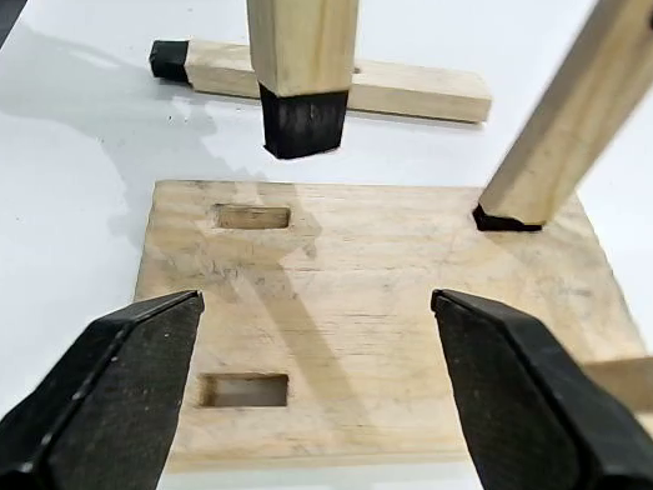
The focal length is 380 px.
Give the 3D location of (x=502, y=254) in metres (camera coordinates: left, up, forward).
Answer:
(-0.093, -0.005, 0.201)

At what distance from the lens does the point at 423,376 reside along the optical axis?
6.23 inches

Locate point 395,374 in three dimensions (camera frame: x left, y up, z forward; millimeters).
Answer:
(-29, -55, 157)

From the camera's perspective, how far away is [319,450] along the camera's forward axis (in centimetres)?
13.7

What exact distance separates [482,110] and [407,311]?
18.4 centimetres

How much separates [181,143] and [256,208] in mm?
97

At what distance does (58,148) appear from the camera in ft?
0.796

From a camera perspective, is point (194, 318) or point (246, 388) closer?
point (194, 318)

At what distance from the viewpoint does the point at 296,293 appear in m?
0.172

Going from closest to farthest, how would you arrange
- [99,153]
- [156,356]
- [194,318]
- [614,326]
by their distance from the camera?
[156,356], [194,318], [614,326], [99,153]

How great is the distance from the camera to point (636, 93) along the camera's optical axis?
0.518ft

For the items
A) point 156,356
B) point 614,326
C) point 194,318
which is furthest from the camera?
point 614,326

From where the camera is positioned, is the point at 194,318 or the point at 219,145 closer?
the point at 194,318

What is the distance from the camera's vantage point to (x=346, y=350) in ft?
0.525

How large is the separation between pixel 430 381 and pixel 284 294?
0.242 ft

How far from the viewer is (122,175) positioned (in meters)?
0.236

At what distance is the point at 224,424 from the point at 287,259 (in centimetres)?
7.8

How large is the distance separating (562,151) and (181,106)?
238 millimetres

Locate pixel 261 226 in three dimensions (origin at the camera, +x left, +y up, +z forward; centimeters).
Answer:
(3.3, 0.9, 19.5)

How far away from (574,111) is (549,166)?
26 mm

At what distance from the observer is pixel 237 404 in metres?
0.147

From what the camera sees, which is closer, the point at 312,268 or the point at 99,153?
the point at 312,268

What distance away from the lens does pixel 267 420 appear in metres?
0.140
